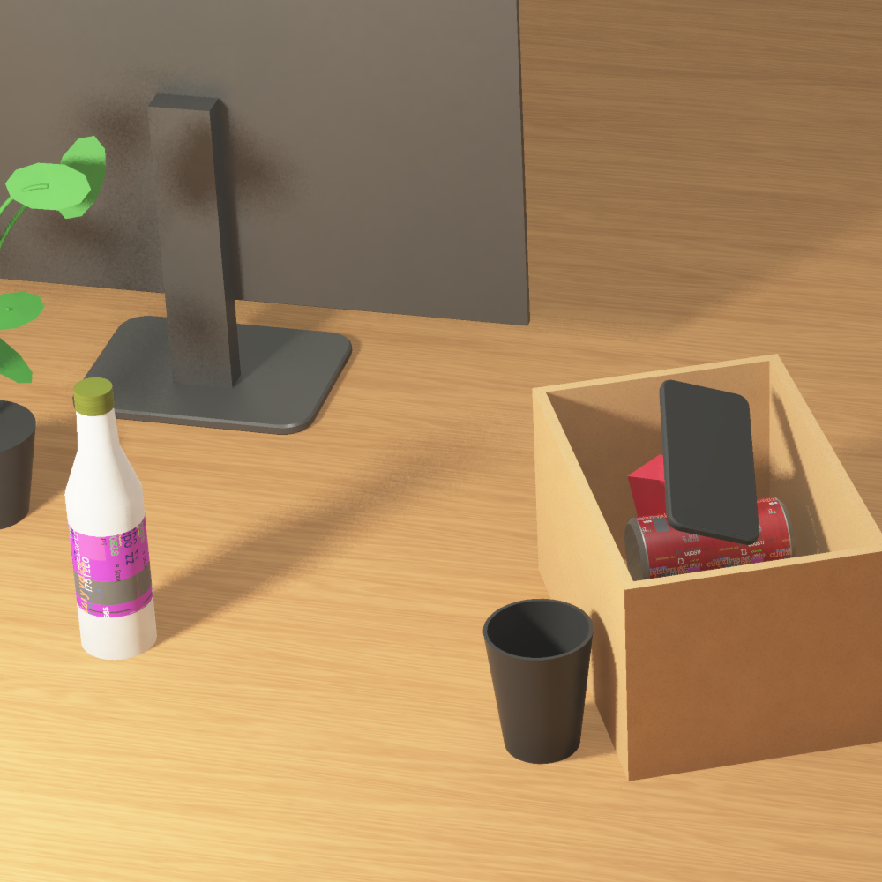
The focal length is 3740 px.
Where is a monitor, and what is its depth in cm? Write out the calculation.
Location: (268, 182)
Edge pixels: (18, 217), (526, 217)
Size in the image = 526 - 18 = 508 px
Actual size ~ 46.0 cm
Distance from the camera = focal length * actual size / size in the image = 3740 * 46.0 / 508 = 338.7 cm
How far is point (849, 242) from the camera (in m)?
3.491
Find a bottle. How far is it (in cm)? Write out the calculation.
Location: (108, 534)
Edge pixels: (68, 522), (145, 514)
Size in the image = sqrt((145 - 68)**2 + (522 - 514)**2) = 77 px
Actual size ~ 5.9 cm
Distance from the camera = focal length * actual size / size in the image = 3740 * 5.9 / 77 = 286.6 cm
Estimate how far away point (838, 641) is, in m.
2.753
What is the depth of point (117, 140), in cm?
321.7
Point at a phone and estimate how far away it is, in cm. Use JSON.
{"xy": [708, 462], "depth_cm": 286.6}
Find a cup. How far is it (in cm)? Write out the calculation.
Location: (540, 676)
Edge pixels: (538, 599), (538, 763)
Size in the image = 763 - 599 = 164 px
Actual size ~ 12.3 cm
Distance from the camera = focal length * actual size / size in the image = 3740 * 12.3 / 164 = 280.5 cm
